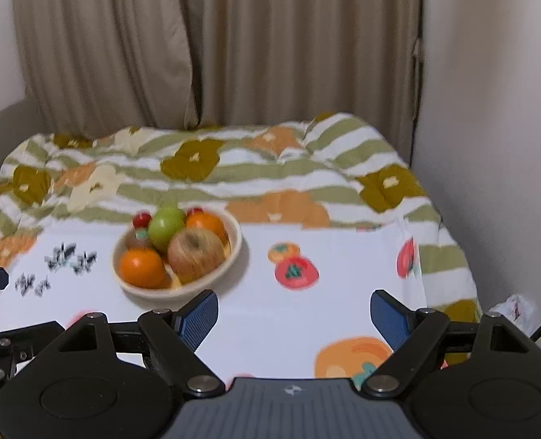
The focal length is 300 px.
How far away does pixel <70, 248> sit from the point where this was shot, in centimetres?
Looks like 47.7 cm.

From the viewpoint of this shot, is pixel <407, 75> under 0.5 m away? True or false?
False

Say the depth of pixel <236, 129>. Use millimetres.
1388 mm or so.

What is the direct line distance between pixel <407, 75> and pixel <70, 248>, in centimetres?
140.4 cm or so.

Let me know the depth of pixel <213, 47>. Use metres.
1.187 m.

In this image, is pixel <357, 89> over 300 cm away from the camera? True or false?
False

